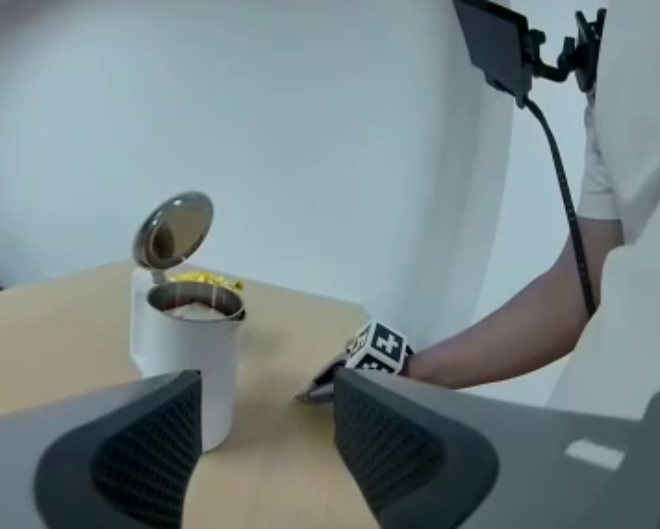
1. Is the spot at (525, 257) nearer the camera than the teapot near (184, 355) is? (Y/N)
N
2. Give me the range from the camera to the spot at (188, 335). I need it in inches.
11.3 in
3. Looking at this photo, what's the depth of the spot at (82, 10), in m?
0.869 m
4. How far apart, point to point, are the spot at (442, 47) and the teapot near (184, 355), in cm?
130.0 cm
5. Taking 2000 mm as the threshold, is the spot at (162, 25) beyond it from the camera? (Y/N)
N
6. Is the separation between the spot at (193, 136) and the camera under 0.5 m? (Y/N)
N
